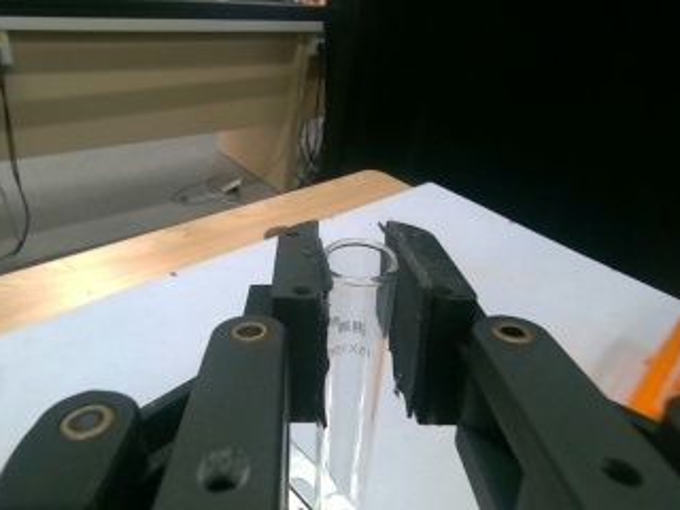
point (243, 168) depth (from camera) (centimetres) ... 225
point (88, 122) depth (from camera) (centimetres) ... 141
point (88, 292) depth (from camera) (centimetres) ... 40
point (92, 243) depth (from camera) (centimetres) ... 156
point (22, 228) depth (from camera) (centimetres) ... 155
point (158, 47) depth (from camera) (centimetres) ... 143
